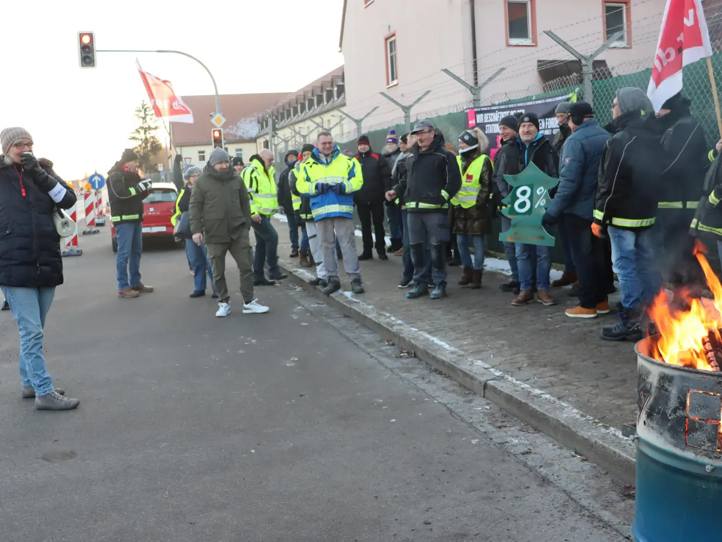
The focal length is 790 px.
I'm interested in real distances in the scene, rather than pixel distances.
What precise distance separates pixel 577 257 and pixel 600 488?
12.1 feet

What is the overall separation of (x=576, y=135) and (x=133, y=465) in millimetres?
4817

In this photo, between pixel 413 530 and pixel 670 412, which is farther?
pixel 413 530

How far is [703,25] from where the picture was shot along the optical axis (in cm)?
541

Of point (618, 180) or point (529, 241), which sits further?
point (529, 241)

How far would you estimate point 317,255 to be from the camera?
35.0 ft

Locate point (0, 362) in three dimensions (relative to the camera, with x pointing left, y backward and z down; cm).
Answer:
(334, -750, 85)

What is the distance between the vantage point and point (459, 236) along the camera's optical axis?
9626 millimetres

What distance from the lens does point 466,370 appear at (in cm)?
593

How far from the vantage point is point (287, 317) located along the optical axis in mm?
9292

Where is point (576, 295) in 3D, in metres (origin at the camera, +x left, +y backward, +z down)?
(-2.33, -8.46, 0.27)

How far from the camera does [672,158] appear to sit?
605 cm

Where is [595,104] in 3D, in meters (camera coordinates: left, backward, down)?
(-2.76, -9.18, -1.96)

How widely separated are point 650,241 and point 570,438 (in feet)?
8.34

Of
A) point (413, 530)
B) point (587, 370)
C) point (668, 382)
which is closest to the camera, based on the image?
point (668, 382)

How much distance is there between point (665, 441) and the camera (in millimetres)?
2644

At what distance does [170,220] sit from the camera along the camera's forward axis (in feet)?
61.5

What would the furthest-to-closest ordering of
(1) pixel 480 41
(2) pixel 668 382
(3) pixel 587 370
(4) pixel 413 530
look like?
(1) pixel 480 41 > (3) pixel 587 370 > (4) pixel 413 530 > (2) pixel 668 382

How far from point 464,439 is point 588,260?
307 cm

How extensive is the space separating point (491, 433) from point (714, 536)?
92.8 inches

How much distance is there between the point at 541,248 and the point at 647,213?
6.16 feet

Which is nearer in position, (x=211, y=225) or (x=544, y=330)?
(x=544, y=330)

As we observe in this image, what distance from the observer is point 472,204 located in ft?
30.3
